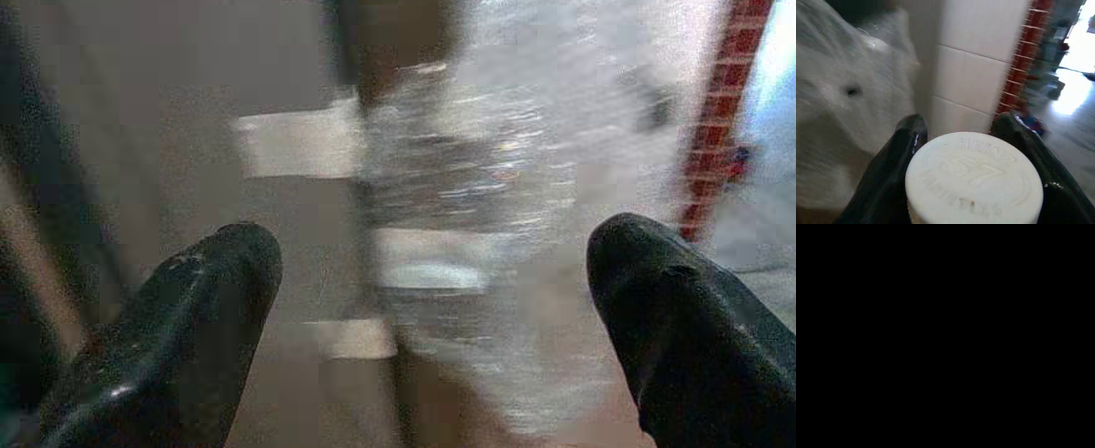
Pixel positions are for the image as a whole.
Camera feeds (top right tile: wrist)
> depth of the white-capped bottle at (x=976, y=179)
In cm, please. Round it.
6
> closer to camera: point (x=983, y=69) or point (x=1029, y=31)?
point (x=1029, y=31)
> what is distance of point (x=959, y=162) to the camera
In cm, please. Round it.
6
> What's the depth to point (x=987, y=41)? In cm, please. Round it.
69
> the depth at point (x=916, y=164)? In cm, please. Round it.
6
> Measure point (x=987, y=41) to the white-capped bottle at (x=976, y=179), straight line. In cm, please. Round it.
70
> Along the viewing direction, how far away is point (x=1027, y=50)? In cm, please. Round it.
65
